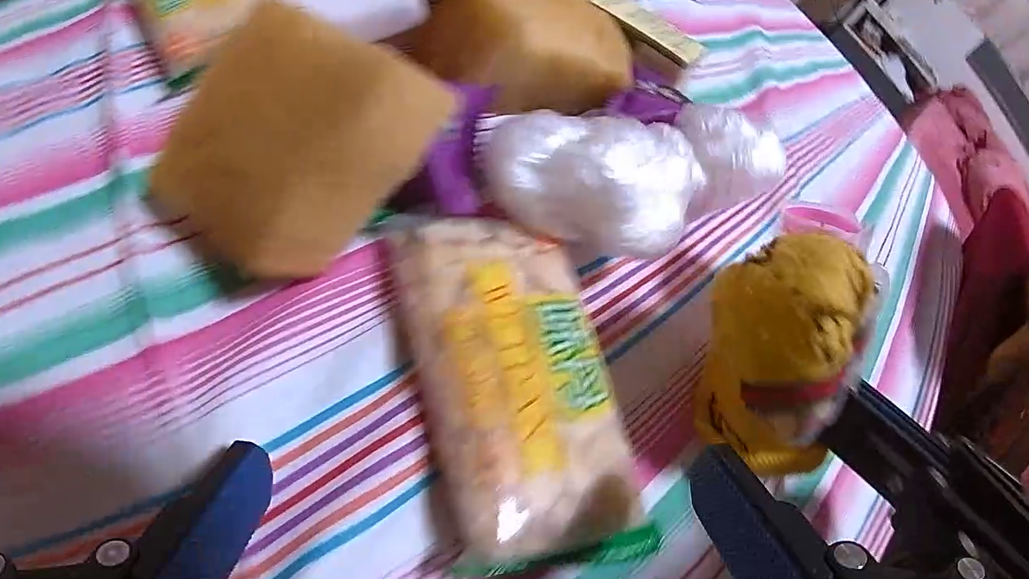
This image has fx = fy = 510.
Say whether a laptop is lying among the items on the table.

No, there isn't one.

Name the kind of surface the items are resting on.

A table with a striped tablecloth

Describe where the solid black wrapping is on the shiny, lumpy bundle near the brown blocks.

The wrapping isn't black; it's clear or whitish plastic.

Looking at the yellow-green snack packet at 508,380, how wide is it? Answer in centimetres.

5.3 cm

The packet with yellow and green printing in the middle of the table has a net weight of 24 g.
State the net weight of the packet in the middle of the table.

24 g

